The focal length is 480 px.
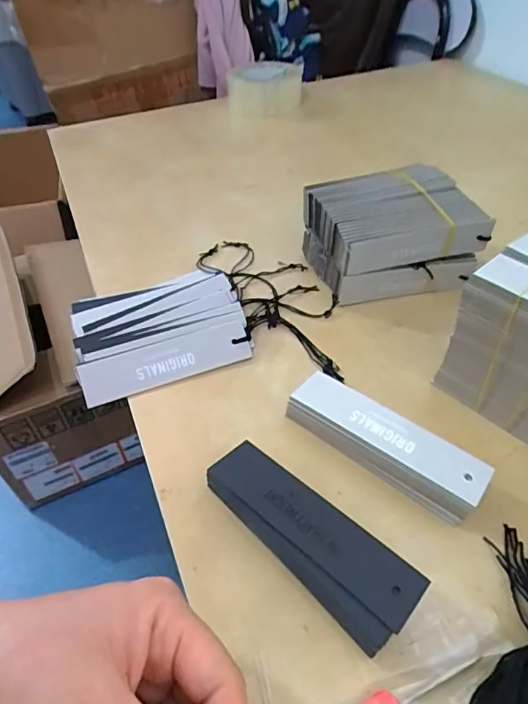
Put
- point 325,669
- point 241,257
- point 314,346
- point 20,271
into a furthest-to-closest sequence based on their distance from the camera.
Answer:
point 20,271 → point 241,257 → point 314,346 → point 325,669

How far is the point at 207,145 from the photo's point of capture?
2.308 feet

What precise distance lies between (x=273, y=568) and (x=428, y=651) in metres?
0.085

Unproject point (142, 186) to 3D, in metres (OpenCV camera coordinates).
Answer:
(-0.162, -0.221, 0.635)

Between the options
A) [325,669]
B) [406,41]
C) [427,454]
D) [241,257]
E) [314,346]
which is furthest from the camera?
[406,41]

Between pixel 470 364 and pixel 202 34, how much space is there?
27.95 inches

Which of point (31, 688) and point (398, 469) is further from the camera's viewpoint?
point (398, 469)

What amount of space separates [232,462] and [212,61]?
73.1 centimetres

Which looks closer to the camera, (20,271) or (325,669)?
(325,669)

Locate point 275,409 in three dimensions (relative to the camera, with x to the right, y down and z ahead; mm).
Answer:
(8, 42, 344)

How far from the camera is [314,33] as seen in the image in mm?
852

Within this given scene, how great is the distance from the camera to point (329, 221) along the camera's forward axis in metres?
0.392

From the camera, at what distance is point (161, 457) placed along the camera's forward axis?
0.315 meters

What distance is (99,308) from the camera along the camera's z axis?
0.399m

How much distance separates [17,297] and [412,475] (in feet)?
3.849

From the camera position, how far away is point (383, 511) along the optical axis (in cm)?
28.4

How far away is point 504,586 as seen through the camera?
257 mm

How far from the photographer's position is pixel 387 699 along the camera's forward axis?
21.5 cm

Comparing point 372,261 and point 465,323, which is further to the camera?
point 372,261

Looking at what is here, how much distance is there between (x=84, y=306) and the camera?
0.401 metres

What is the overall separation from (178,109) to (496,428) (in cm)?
67.1

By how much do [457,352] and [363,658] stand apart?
0.193 metres

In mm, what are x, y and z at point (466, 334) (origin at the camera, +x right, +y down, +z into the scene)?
(131, -12, 306)
